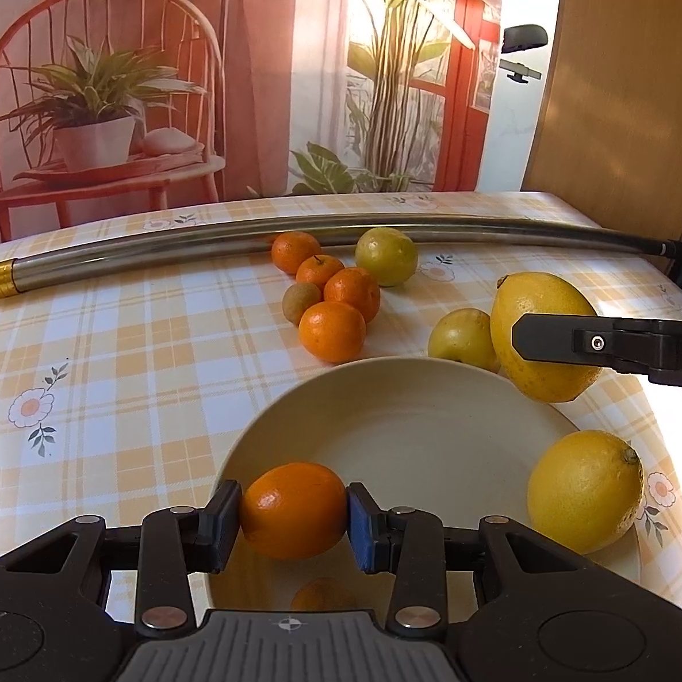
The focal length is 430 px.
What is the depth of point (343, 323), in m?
0.236
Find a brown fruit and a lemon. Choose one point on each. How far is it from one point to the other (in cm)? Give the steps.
Brown fruit: at (299, 297), depth: about 26.5 cm
Lemon: at (587, 481), depth: about 13.7 cm
Gap in the image plane: about 14.6 cm
Depth gap = 26.5 - 13.7 = 12.8 cm
Total distance = sqrt(gap in the image plane^2 + depth gap^2) = sqrt(14.6^2 + 12.8^2) = 19.4 cm
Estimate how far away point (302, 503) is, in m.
0.124
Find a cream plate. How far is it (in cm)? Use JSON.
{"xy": [447, 440], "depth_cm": 20.8}
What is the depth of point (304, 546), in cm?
12.4
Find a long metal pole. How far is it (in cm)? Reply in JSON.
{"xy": [6, 279], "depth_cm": 28.6}
